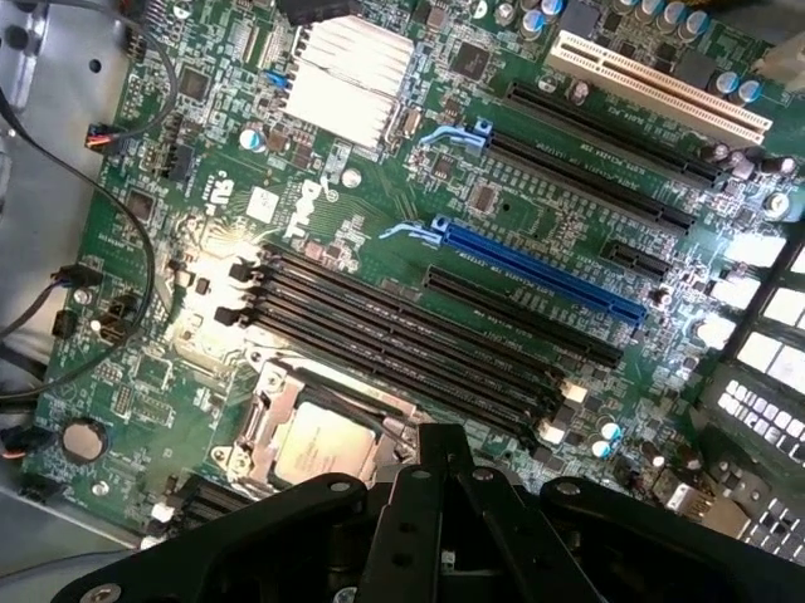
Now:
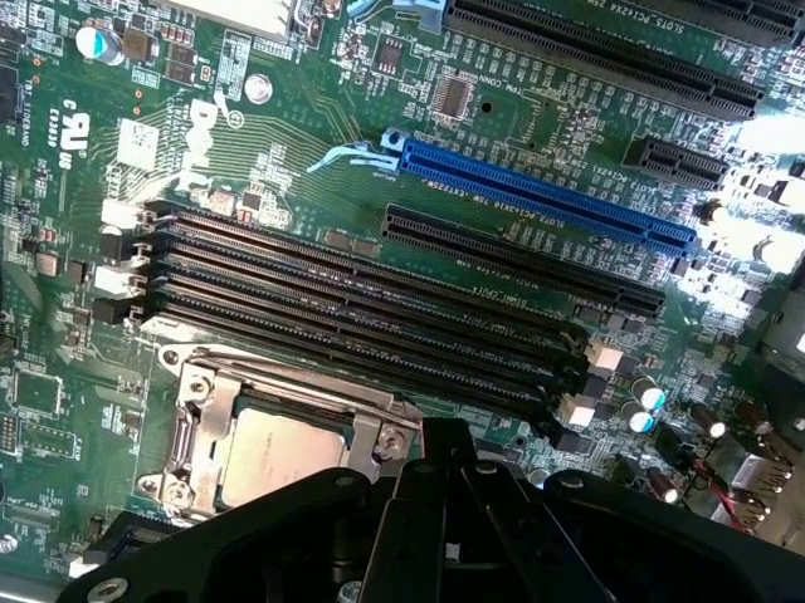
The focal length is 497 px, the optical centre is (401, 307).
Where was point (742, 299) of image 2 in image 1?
[683, 364]
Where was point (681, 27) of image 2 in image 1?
[643, 170]
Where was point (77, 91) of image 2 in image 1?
[229, 166]
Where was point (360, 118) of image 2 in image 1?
[418, 205]
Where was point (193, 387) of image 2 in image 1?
[269, 381]
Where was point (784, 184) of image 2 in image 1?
[714, 283]
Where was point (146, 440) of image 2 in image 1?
[224, 418]
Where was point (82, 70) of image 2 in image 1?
[235, 154]
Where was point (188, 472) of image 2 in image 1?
[251, 448]
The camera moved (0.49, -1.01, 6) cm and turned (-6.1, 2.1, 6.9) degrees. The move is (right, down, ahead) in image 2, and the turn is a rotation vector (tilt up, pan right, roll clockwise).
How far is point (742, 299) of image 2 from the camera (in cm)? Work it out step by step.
In image 1: (683, 364)
Lens distortion: small
Without the rotation = (683, 364) rotated by (6.1, -2.1, -6.9) degrees = (660, 278)
Disparity in x = 660 − 742 = -82 px
Pixels from centre = 660 − 401 = 259 px
Depth = (focal length × move right − pixels from centre × move ahead) ÷ disparity = (497 × 0.49 − 259 × 6) ÷ (-82) = (243.53 − 1554) ÷ (-82) = -1310.47 ÷ (-82) = 16.0 cm
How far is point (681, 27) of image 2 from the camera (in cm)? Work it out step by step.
In image 1: (643, 170)
Lens distortion: small
Without the rotation = (643, 170) rotated by (6.1, -2.1, -6.9) degrees = (608, 86)
Disparity in x = 608 − 681 = -73 px
Pixels from centre = 608 − 401 = 207 px
Depth = (focal length × move right − pixels from centre × move ahead) ÷ disparity = (497 × 0.49 − 207 × 6) ÷ (-73) = (243.53 − 1242) ÷ (-73) = -998.47 ÷ (-73) = 13.7 cm
